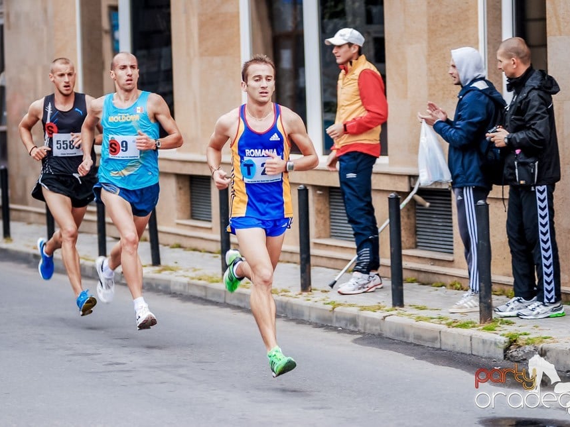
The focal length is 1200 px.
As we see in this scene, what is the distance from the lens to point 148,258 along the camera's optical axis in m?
13.6

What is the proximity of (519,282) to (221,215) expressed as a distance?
3485 millimetres

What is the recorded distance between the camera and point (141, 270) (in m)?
9.30

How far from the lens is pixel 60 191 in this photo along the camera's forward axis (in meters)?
10.4

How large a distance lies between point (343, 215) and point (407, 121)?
1.65m

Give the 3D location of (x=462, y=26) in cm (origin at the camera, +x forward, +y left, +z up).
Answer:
(1078, -159, 168)

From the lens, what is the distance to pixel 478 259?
8985 mm

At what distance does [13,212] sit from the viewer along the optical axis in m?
18.6

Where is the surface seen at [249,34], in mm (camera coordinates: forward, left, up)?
(13817, 406, 2065)

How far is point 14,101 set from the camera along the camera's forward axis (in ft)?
60.6

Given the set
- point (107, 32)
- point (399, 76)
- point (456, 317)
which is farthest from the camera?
point (107, 32)

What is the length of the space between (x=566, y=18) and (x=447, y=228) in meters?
2.50

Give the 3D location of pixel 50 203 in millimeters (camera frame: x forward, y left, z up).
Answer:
(10377, 2035, 89)

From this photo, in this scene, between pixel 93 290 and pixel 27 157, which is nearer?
pixel 93 290

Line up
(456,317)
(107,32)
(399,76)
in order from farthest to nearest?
(107,32)
(399,76)
(456,317)

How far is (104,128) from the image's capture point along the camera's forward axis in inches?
374

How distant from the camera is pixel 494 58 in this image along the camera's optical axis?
10716mm

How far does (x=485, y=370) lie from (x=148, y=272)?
5299 millimetres

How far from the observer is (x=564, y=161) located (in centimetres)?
988

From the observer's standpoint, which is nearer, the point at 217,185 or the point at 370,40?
the point at 217,185

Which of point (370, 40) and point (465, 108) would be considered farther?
point (370, 40)

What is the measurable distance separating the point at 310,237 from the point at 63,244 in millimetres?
3585

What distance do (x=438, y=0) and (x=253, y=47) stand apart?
3.43 m
